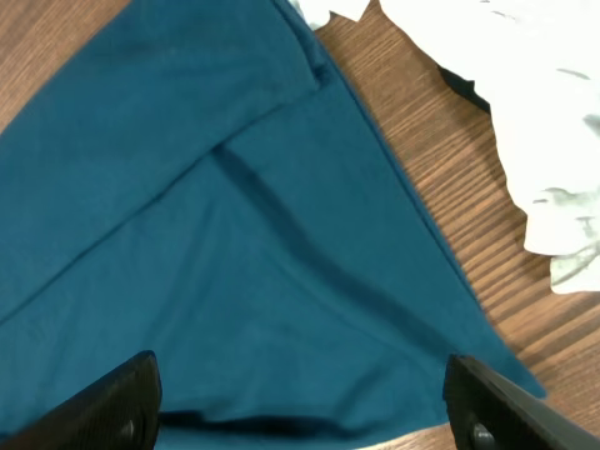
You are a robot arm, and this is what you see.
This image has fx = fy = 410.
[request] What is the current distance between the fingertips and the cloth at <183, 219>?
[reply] 22.9 centimeters.
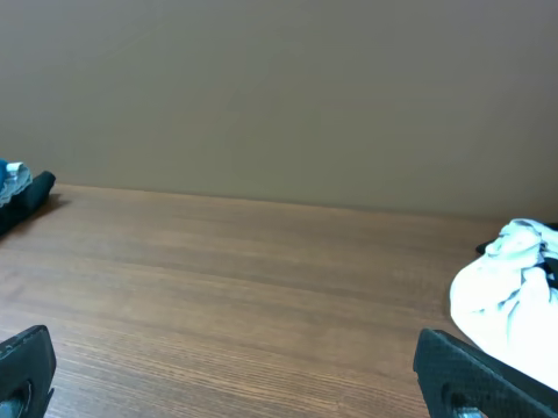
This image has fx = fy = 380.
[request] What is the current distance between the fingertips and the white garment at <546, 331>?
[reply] 37.9 centimeters.
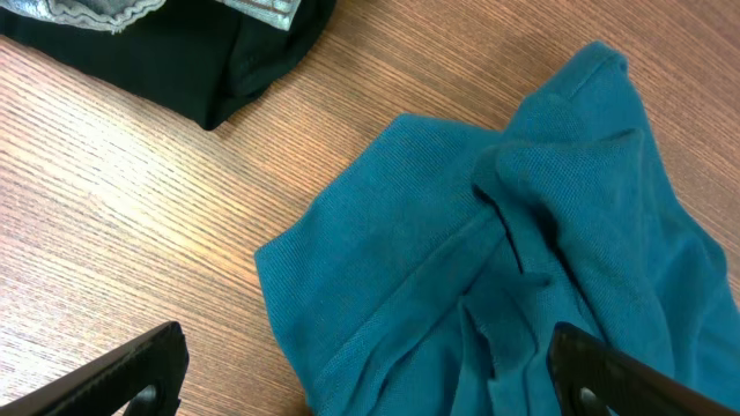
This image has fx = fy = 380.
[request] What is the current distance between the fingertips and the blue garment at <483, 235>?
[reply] 12.9 centimeters.
